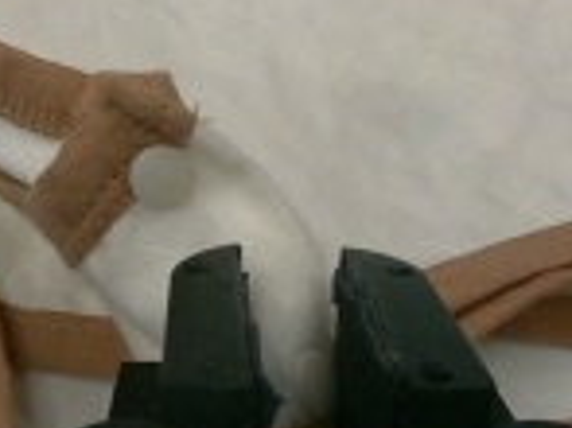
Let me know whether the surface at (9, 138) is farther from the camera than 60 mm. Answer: Yes.
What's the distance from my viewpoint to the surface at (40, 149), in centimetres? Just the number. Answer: 11.7
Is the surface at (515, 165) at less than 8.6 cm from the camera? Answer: No.
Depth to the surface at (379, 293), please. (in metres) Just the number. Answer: 0.093
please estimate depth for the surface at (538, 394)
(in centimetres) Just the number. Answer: 15.6
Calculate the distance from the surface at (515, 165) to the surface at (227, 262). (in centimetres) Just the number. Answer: 10.4
